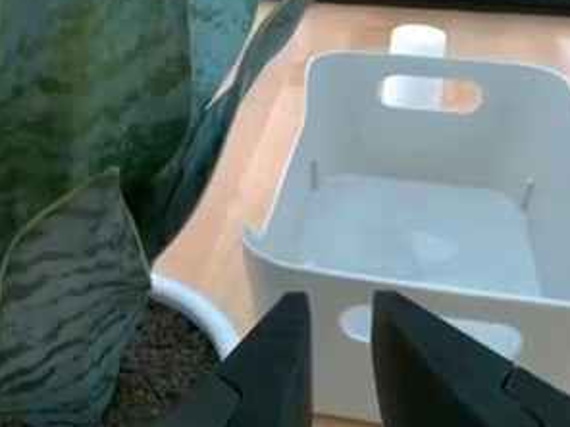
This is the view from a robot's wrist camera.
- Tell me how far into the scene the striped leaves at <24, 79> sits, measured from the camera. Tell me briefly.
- 0.072 m, roughly.
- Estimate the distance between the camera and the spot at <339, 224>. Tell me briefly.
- Approximately 0.348 m.
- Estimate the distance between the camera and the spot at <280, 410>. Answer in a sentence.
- The camera is 0.065 m from the spot at <280, 410>.
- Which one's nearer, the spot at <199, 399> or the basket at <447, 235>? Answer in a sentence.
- The nearer one is the spot at <199, 399>.
